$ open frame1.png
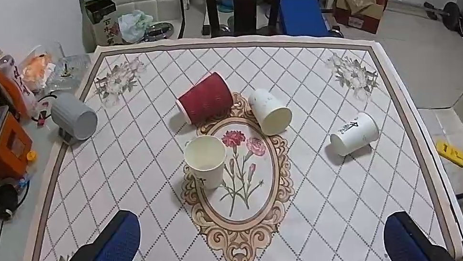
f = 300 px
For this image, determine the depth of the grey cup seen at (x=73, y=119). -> About 54.9 centimetres
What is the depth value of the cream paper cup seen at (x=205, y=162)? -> About 49.3 centimetres
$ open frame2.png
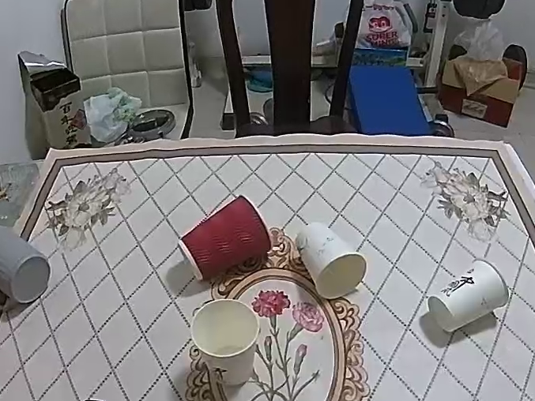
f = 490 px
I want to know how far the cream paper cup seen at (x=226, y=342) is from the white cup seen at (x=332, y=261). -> About 17.1 centimetres
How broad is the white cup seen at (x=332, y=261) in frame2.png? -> About 6.4 centimetres
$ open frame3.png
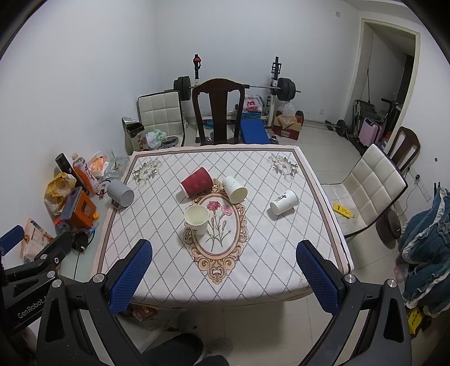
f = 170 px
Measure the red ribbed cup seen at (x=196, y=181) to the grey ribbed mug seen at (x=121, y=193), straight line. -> About 29.6 centimetres
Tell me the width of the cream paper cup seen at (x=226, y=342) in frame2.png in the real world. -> About 7.0 centimetres
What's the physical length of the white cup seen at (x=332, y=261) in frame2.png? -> About 10.5 centimetres
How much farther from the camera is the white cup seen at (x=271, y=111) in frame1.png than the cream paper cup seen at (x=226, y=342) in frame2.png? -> 8.1 centimetres
